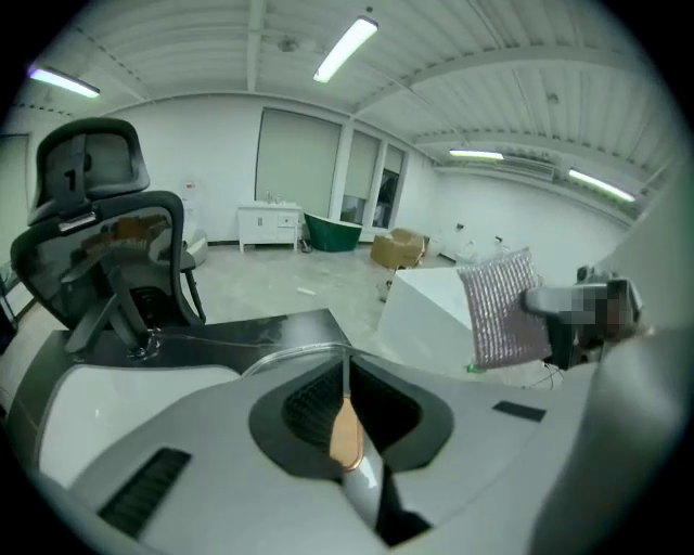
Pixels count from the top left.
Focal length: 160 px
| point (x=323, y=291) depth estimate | 190.6 centimetres. |
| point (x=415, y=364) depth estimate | 106.7 centimetres. |
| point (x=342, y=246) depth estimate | 323.7 centimetres. |
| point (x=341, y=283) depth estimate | 214.2 centimetres. |
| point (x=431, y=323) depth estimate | 94.7 centimetres. |
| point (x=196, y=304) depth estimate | 64.8 centimetres. |
